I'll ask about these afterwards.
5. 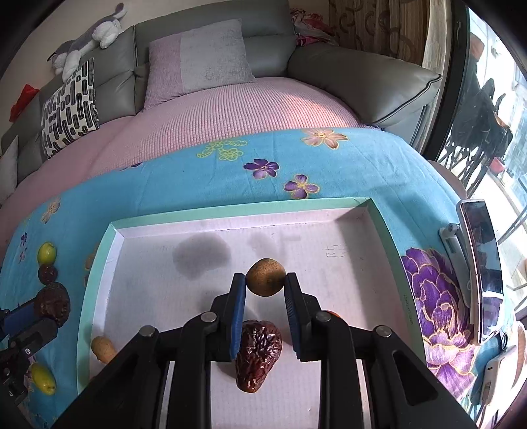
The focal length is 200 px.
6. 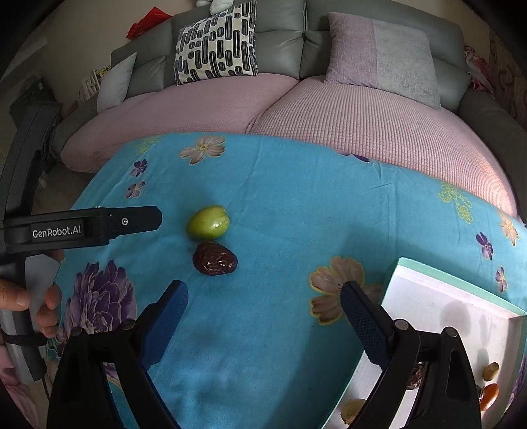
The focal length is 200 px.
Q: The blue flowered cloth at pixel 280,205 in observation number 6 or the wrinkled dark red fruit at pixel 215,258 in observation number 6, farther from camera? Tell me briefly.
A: The blue flowered cloth is farther.
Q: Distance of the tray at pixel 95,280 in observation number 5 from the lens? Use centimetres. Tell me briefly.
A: 15.2 centimeters or so.
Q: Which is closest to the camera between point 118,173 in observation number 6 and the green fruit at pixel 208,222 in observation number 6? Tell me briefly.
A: The green fruit at pixel 208,222 in observation number 6, by the look of it.
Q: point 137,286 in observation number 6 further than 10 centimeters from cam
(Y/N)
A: Y
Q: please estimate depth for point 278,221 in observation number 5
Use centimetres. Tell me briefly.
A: I'd say 20.1 centimeters.
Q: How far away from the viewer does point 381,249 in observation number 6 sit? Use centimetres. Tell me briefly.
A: Maybe 19.1 centimeters.
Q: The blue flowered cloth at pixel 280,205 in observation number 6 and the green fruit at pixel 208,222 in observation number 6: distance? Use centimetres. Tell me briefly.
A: Roughly 8.6 centimeters in a straight line.
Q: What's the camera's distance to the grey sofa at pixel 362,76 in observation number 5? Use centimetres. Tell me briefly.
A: 36.7 centimeters, roughly.
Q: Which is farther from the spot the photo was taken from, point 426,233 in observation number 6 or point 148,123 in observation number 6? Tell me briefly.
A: Probably point 148,123 in observation number 6.
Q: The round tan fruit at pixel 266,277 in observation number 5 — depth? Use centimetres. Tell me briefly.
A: It's about 12.1 centimeters away.
